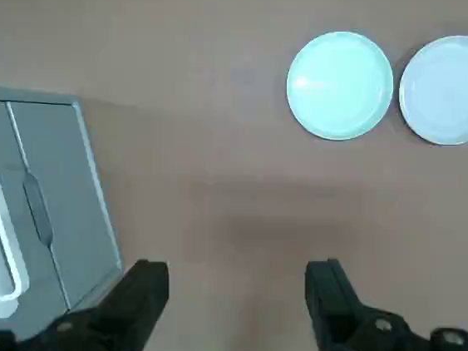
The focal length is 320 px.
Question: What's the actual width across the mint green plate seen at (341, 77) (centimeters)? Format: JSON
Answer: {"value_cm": 18.4}

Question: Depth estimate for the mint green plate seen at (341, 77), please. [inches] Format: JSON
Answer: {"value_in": 22.5}

